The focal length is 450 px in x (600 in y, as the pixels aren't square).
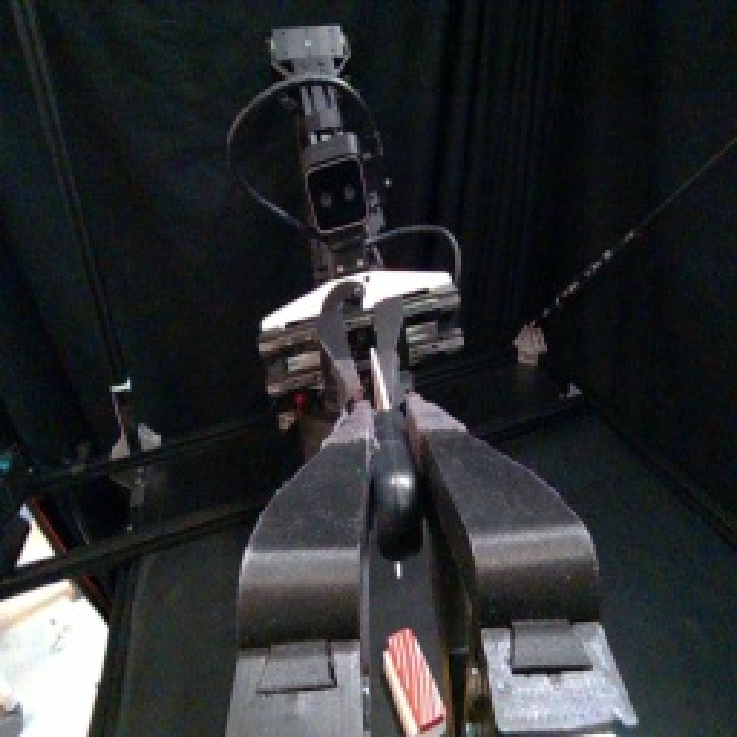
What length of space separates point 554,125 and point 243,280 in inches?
21.68

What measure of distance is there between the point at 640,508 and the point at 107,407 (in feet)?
2.755

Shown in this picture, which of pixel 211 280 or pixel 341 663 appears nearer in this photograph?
pixel 341 663

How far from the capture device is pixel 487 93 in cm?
72.4

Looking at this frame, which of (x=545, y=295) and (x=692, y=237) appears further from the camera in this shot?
(x=545, y=295)

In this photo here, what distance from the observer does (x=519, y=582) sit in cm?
7.2

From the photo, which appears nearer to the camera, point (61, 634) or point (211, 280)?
point (211, 280)

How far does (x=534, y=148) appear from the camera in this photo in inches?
29.76

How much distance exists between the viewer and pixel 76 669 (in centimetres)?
137.9

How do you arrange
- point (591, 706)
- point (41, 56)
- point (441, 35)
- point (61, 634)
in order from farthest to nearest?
point (61, 634) → point (441, 35) → point (41, 56) → point (591, 706)

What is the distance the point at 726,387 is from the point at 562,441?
0.765ft

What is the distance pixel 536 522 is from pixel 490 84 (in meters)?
0.760

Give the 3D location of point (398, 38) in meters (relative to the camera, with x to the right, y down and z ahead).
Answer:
(0.047, -0.382, 0.692)

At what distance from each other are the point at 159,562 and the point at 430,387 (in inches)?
19.58

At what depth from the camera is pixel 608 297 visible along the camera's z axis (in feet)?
2.302

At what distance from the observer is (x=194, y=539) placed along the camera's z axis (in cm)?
64.9

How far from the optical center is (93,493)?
0.779m

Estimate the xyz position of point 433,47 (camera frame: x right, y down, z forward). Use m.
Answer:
(0.100, -0.369, 0.687)

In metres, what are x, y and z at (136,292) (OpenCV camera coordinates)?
(-0.367, -0.092, 0.713)

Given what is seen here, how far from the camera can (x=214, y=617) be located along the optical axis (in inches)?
21.67

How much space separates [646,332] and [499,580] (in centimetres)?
69.3

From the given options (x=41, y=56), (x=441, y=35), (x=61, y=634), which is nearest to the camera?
(x=41, y=56)

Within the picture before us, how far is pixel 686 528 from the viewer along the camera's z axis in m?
0.583
